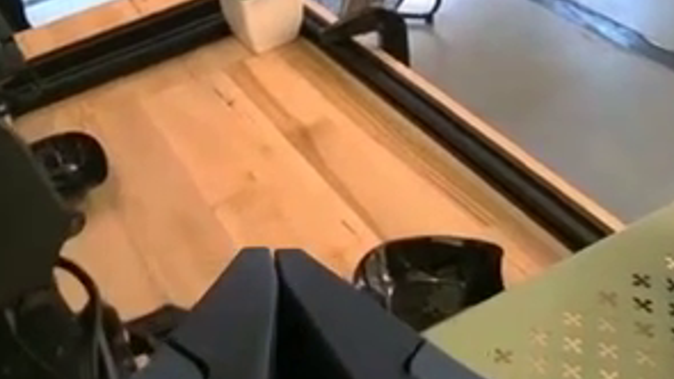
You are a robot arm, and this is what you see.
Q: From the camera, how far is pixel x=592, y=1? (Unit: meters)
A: 2.497 meters
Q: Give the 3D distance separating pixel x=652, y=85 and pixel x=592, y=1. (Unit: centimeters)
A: 48.4 centimeters
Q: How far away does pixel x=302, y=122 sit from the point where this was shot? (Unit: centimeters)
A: 65.3 centimeters
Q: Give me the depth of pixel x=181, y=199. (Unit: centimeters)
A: 59.1 centimeters
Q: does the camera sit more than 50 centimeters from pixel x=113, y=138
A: yes
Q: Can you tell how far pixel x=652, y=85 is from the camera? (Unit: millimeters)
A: 2136 millimeters
